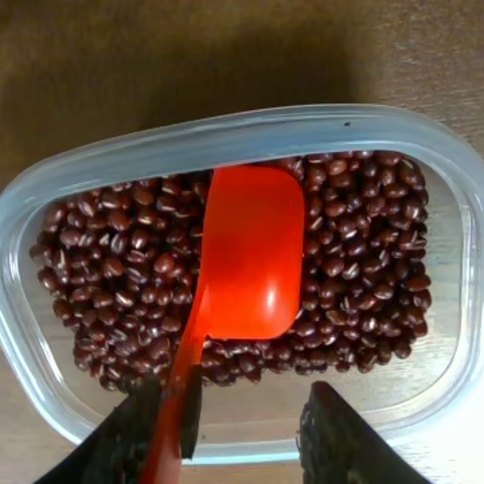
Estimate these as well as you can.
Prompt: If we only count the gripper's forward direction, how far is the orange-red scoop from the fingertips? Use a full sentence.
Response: The fingertips would draw level with the orange-red scoop after a forward move of 4 centimeters.

